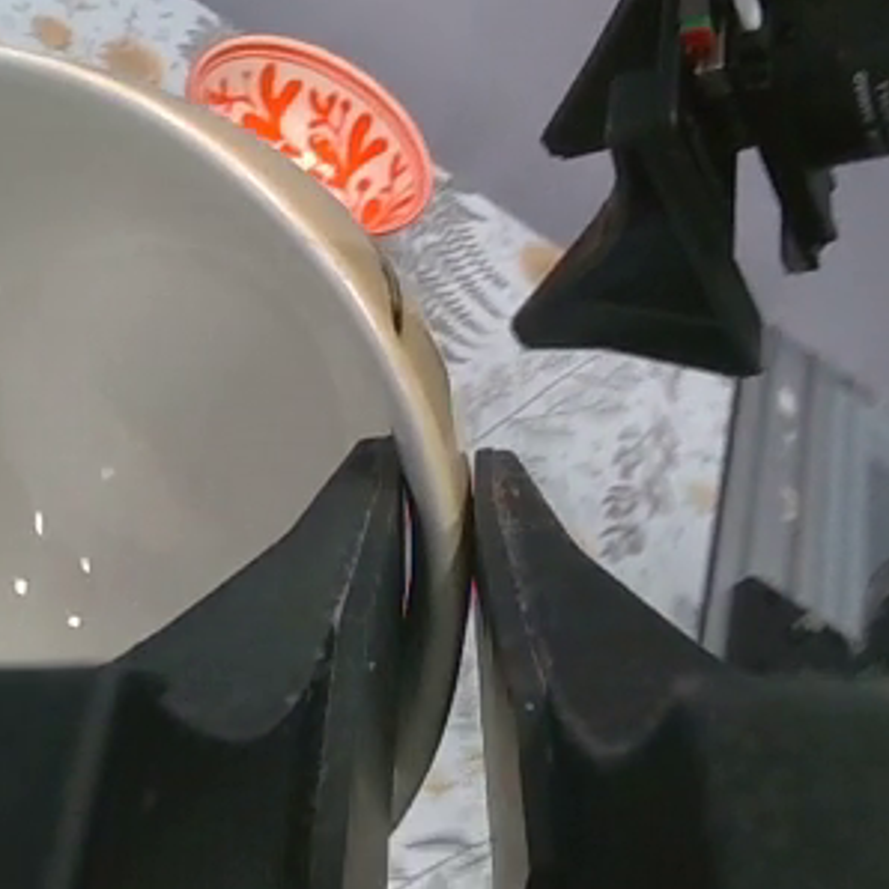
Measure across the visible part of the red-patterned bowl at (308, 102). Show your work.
Physical size: about 11.2 cm
Opposite edges: (221, 44), (427, 197)
Size in pixels = sqrt((427 - 221)^2 + (197 - 44)^2) = 257 px
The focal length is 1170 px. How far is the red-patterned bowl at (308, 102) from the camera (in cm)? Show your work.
Distance = focal length * physical size / size in pixels = 1170 * 11.2 / 257 = 51.0 cm
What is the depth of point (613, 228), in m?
0.31
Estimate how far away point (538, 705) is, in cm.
7.0
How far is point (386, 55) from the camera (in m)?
0.65
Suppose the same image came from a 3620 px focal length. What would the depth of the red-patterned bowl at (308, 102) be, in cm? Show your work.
Distance = focal length * physical size / size in pixels = 3620 * 11.2 / 257 = 157.8 cm
